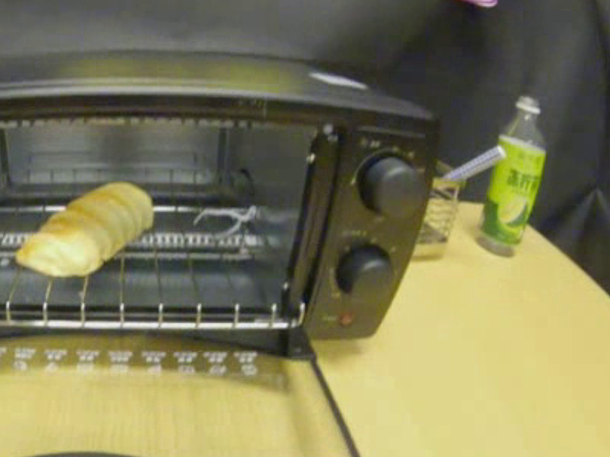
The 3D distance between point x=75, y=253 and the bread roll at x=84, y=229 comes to 0.019 m.
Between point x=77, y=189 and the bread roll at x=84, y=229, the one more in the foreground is the bread roll at x=84, y=229.
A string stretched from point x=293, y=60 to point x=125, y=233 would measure 0.480 m.
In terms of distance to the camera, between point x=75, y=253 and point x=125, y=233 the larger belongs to point x=125, y=233.
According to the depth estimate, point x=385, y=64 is 0.729 m from the camera.
